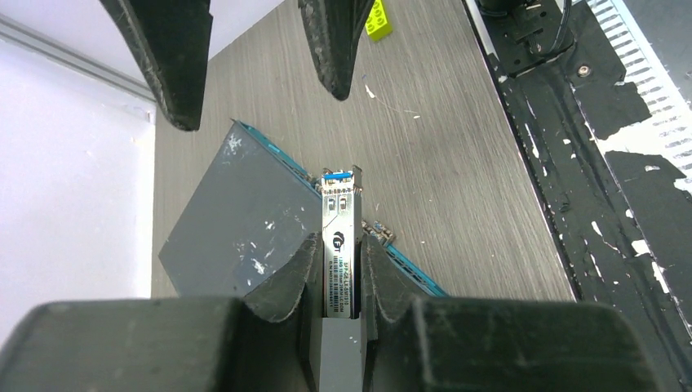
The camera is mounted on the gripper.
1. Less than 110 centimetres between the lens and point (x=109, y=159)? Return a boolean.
True
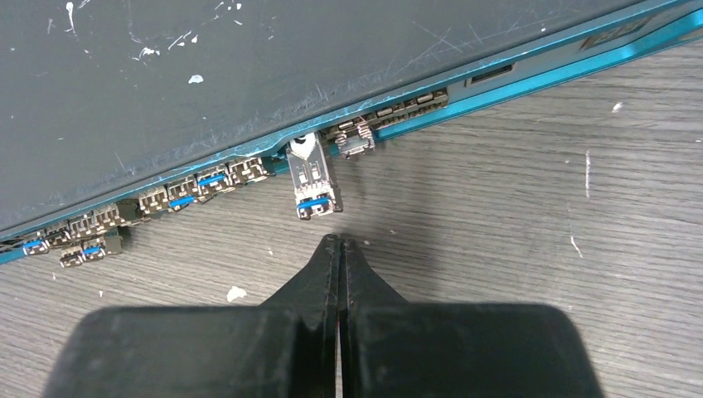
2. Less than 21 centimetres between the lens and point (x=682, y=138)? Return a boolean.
True
